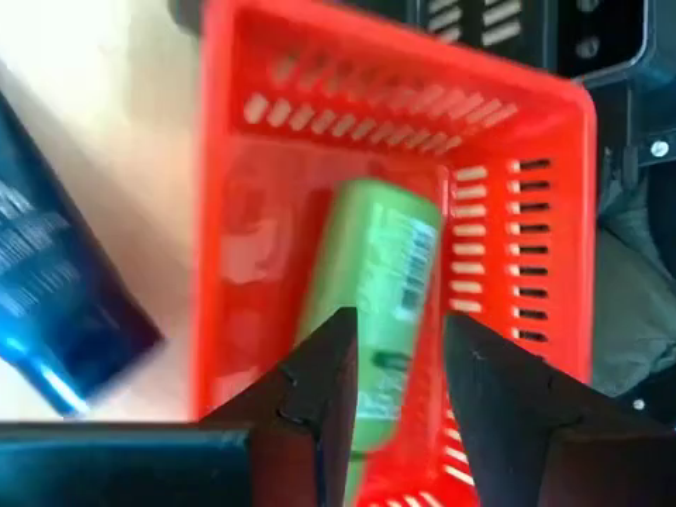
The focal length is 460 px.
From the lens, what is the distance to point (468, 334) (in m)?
0.088

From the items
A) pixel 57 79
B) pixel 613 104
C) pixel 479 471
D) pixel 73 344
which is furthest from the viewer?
pixel 613 104

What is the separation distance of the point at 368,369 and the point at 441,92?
8.2 centimetres

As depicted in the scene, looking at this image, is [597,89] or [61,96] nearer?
[61,96]

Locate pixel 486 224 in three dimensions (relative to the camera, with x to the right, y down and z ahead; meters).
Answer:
(0.055, -0.011, 0.165)

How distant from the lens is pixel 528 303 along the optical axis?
0.483 ft

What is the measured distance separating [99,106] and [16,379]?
7.7 centimetres

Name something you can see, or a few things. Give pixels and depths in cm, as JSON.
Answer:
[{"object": "dark navy tube", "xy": [10, 268], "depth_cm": 10.3}, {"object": "green bottle", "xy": [378, 317], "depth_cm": 13.5}]

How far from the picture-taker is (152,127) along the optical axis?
0.137 meters

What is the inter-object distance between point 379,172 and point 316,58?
0.199 ft

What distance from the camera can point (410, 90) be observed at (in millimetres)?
127

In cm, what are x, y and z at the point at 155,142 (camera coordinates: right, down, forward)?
(-5.4, -3.3, 13.8)

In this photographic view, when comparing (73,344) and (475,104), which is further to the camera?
(475,104)

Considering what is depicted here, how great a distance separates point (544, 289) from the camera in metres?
0.143

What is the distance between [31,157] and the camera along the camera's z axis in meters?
0.119

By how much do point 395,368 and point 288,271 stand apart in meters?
0.045

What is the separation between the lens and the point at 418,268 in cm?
14.4

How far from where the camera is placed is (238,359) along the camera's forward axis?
0.467ft
